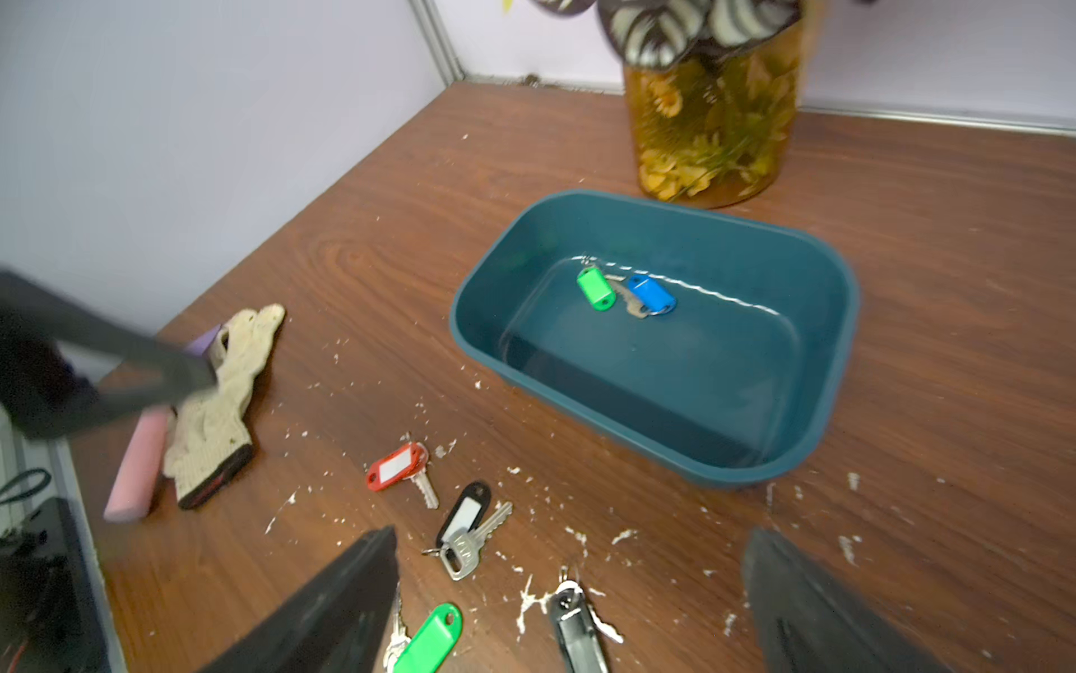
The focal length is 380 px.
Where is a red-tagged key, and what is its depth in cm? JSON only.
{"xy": [405, 461], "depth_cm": 29.8}
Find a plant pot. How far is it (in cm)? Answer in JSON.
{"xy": [712, 113], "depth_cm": 30.4}
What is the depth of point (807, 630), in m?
0.072
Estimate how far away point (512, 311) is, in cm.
35.5
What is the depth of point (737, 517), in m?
0.227
